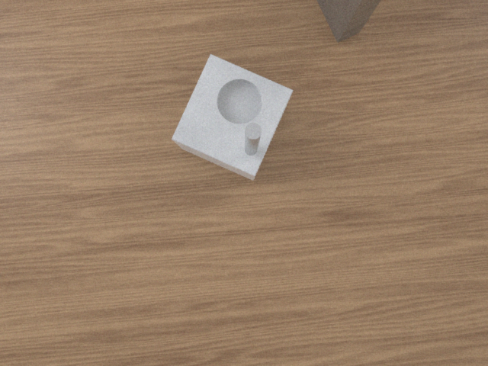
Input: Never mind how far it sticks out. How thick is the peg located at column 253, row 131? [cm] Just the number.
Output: 0.8
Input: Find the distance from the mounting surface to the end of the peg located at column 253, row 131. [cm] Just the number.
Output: 6.8
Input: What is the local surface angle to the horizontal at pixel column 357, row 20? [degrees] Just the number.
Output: 90
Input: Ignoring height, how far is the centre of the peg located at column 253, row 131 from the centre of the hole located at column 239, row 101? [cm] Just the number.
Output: 3.3
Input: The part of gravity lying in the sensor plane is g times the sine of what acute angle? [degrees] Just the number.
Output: 3
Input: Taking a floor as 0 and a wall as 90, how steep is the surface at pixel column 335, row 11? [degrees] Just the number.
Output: 90
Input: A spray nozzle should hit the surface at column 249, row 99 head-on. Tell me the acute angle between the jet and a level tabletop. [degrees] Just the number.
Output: 90
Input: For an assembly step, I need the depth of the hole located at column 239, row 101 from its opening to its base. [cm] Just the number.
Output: 0.7
